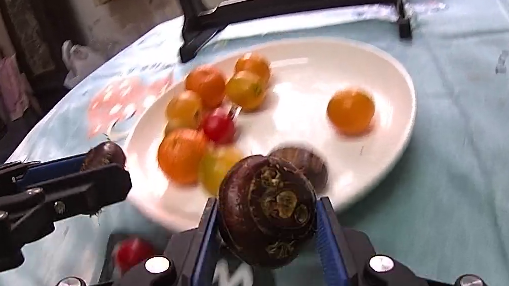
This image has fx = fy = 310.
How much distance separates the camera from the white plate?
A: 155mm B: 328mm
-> B
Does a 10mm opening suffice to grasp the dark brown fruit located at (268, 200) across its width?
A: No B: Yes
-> A
